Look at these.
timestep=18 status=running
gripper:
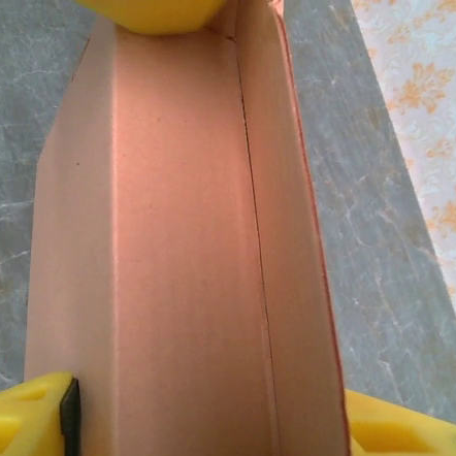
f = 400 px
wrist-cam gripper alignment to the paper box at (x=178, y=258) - left by 0 cm, up by 4 cm
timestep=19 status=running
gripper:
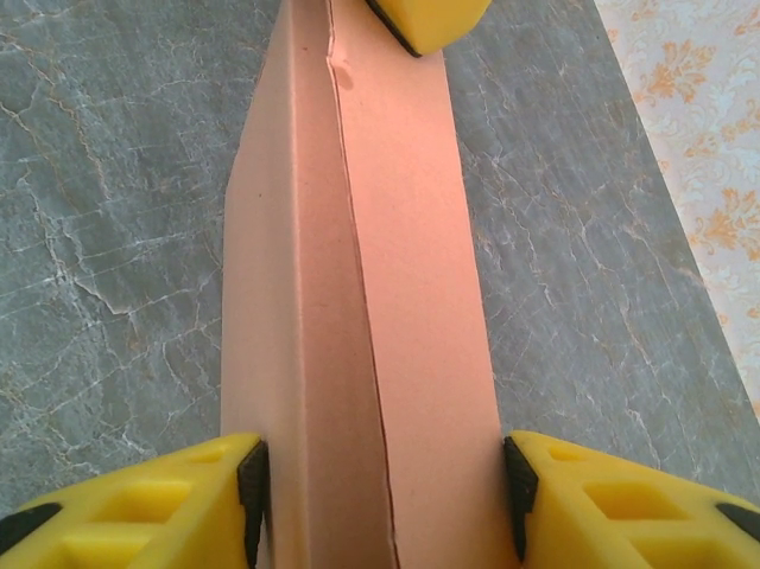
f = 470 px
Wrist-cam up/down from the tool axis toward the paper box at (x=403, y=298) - up
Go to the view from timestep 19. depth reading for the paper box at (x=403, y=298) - 8 cm
